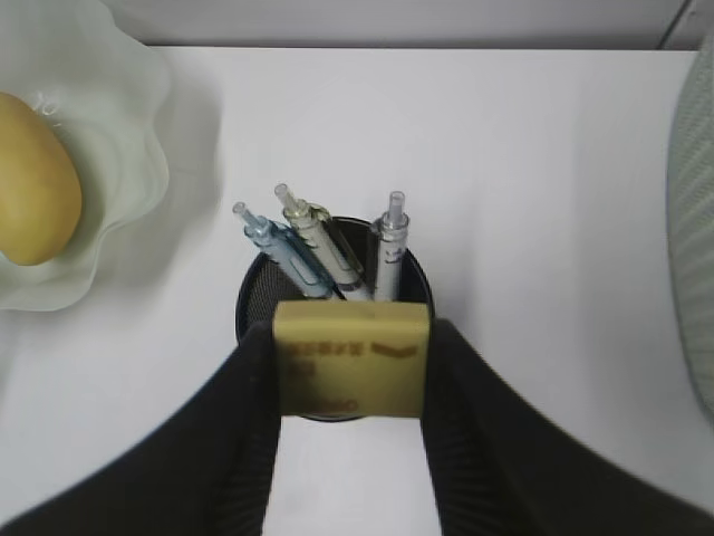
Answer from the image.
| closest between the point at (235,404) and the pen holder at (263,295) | point at (235,404) |
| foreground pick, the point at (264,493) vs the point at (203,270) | point at (264,493) |
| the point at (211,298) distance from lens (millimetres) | 331 |
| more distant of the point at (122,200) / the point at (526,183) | point at (122,200) |
